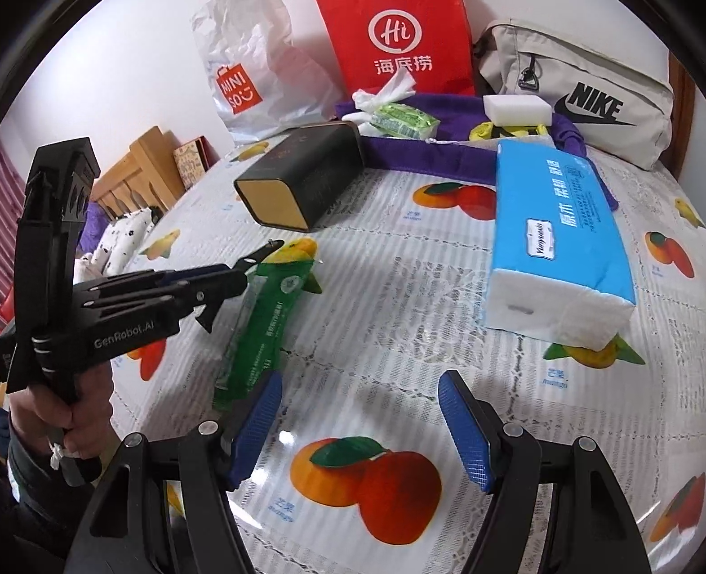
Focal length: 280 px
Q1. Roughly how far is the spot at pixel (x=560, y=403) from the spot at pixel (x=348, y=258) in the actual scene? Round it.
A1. ~18 centimeters

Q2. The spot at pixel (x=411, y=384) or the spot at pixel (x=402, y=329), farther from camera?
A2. The spot at pixel (x=402, y=329)

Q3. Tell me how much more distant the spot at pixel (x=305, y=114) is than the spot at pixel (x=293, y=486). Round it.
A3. ~30 centimeters

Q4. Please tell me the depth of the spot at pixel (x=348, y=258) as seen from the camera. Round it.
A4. ~22 centimeters

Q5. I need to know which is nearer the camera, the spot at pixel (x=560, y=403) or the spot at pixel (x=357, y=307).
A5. The spot at pixel (x=560, y=403)

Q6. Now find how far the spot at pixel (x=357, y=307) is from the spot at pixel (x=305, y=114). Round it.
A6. ~41 centimeters

